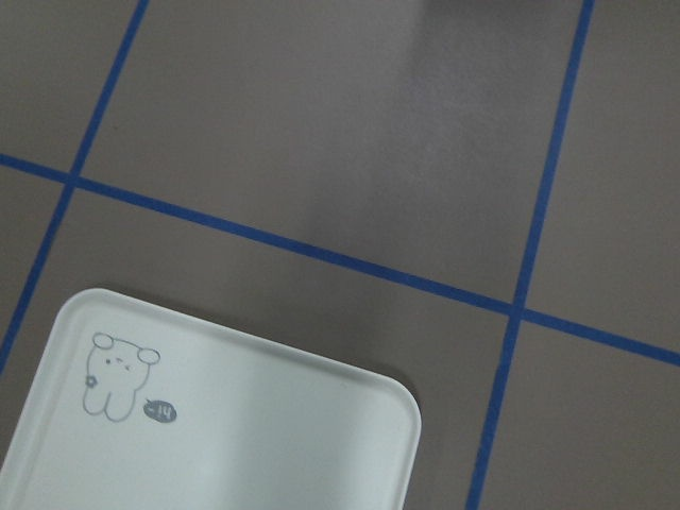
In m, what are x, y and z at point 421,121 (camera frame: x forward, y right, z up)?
(0.441, 0.073, 0.118)

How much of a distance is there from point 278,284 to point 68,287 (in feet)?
0.610

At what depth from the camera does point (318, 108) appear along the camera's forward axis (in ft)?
1.468

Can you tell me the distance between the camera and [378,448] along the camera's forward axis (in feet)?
1.283

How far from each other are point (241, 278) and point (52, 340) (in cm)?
16.8

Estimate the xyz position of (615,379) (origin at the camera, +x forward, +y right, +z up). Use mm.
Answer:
(394, 222, -102)

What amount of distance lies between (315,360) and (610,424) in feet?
0.790

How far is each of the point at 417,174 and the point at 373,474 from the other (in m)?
0.252

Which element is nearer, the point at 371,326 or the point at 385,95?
the point at 371,326

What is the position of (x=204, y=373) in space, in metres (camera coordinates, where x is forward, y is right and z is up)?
(0.408, -0.113, -0.100)

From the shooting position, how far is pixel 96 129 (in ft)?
1.489

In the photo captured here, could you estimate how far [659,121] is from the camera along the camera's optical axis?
43.0 cm

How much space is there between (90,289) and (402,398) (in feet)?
0.924

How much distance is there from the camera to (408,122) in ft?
1.447

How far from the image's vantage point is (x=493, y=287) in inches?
16.22

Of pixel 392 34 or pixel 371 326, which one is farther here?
pixel 392 34

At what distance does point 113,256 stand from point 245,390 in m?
0.167

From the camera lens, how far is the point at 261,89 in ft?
1.487

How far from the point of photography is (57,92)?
46.2 cm

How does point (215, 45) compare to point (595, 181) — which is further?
point (215, 45)

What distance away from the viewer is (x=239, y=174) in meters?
0.440
